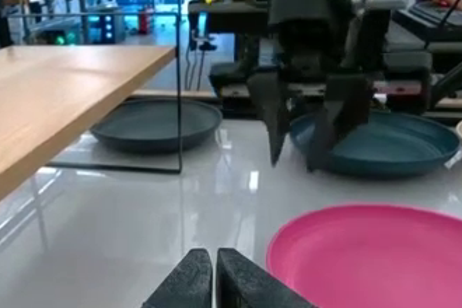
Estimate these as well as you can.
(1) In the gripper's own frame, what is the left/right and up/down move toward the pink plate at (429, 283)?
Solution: Move 0.182 meters to the right and 0.120 meters down.
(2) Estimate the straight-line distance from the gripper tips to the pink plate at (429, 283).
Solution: 0.294 meters, roughly.
